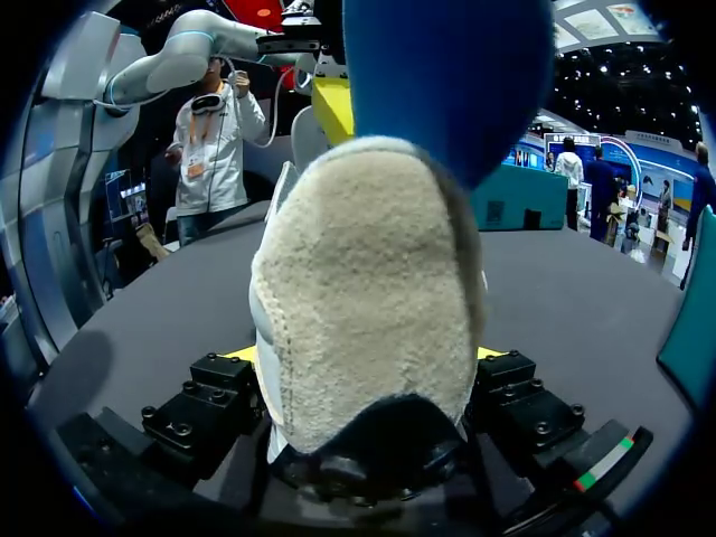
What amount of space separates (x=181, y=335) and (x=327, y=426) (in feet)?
0.627

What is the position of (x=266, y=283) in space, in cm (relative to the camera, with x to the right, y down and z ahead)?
(-2.2, 0.6, 5.2)

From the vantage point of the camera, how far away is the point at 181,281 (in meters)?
0.254

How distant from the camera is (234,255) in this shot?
0.340 m

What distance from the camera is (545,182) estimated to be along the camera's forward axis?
402 millimetres

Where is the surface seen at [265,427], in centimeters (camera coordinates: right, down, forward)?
(-3.6, 6.3, 6.5)

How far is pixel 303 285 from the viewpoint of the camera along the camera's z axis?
0.050m

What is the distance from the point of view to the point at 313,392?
4.8cm

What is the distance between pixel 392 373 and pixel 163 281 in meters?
0.358

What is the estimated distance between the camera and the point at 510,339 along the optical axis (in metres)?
0.150

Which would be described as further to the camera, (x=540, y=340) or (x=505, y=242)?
(x=505, y=242)

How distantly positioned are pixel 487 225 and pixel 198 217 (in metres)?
1.095

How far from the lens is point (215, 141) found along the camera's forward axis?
0.820 metres

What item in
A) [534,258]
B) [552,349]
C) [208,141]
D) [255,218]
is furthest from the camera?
[208,141]

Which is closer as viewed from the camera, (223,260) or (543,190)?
(223,260)

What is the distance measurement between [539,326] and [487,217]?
0.308 m

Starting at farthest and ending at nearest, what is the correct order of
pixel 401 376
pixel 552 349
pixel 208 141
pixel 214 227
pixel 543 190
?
1. pixel 208 141
2. pixel 214 227
3. pixel 543 190
4. pixel 552 349
5. pixel 401 376

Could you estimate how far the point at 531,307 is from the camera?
0.606ft

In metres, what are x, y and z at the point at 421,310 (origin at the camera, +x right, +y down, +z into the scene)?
(0.013, 0.011, 0.050)

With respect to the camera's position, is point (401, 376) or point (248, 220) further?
point (248, 220)

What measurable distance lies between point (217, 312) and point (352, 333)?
20.5cm

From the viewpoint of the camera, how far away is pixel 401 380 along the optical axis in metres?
0.048

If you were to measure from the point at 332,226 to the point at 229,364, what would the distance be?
0.067m
